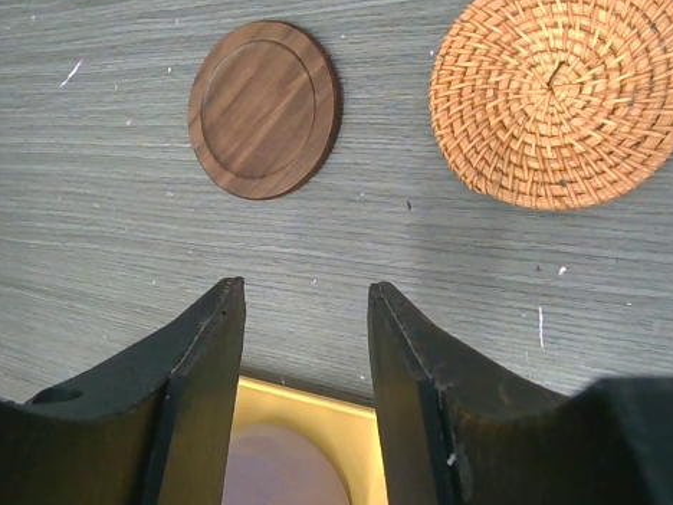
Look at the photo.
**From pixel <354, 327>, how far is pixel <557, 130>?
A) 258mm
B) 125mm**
B

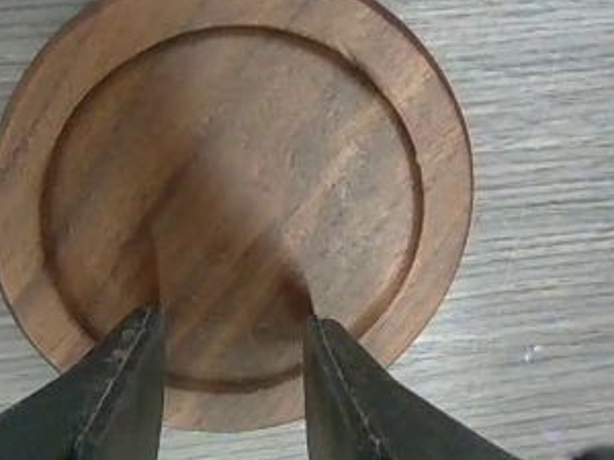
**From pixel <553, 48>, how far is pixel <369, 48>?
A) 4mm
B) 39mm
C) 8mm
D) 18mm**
B

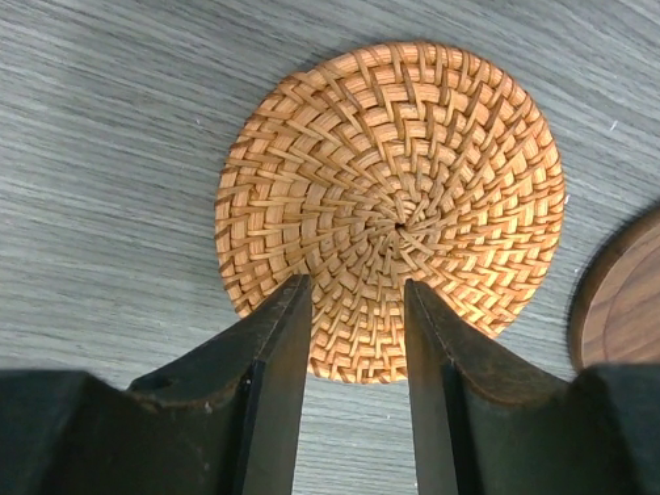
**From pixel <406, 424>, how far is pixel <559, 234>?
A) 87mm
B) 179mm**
A

